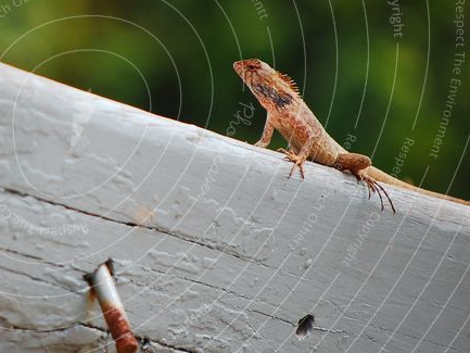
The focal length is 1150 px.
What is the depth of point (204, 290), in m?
0.341
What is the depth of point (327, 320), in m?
0.355
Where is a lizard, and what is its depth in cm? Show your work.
Position in the image: (306, 129)
Endpoints: (232, 64), (393, 210)
Size in pixels = √((393 − 232)² + (210 − 64)²) = 217 px
Physical size ≈ 8.5 cm
Depth = focal length × physical size ÷ size in pixels = 1150 × 8.5 ÷ 217 = 45.0 cm
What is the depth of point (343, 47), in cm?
62.4
